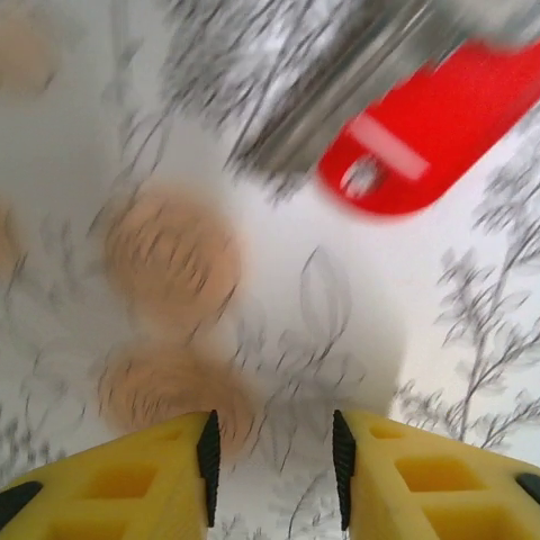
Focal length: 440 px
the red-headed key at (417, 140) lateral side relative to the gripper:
right
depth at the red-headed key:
6.7 cm
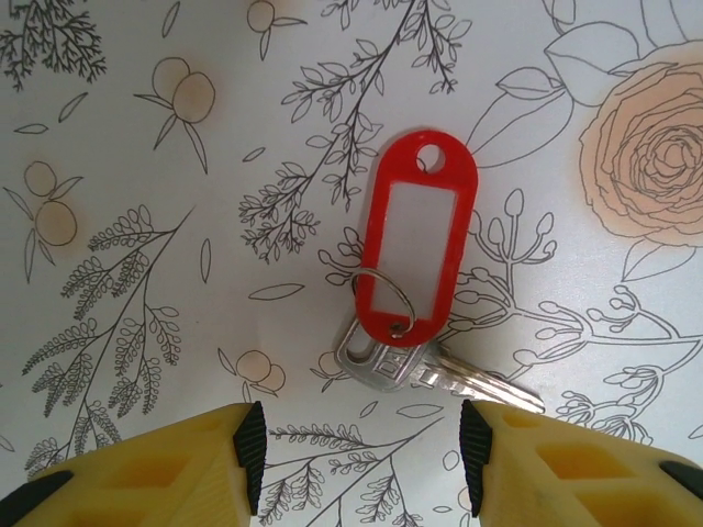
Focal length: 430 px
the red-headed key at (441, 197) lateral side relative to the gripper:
right
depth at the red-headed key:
9.5 cm
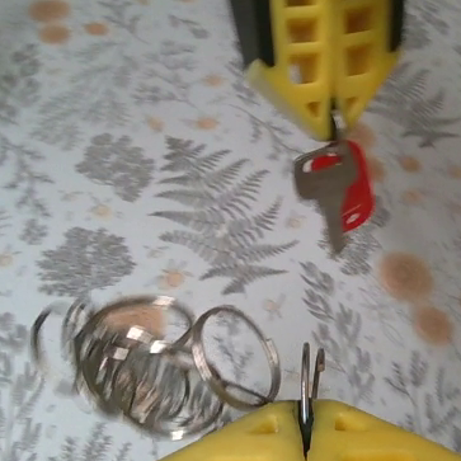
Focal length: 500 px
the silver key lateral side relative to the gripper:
right
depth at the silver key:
18.6 cm
